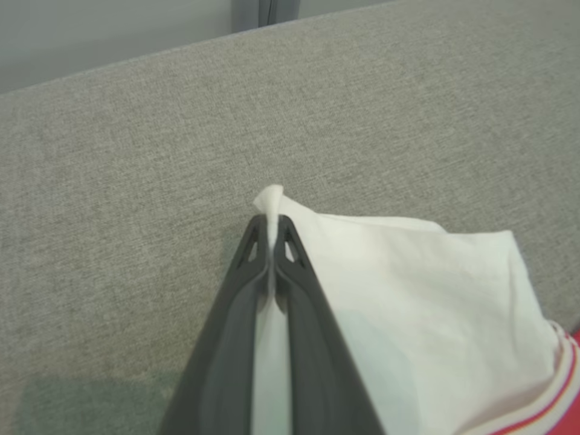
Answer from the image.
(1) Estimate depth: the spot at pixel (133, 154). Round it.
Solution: The camera is 12 cm from the spot at pixel (133, 154).
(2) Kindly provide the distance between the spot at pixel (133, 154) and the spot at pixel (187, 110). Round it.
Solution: Somewhere around 3 cm.
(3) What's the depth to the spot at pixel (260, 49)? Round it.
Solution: It's about 15 cm away.
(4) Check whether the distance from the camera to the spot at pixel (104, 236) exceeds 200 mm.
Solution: no
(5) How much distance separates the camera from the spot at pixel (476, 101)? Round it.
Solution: About 16 cm from the camera.
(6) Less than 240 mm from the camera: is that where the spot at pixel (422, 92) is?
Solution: yes
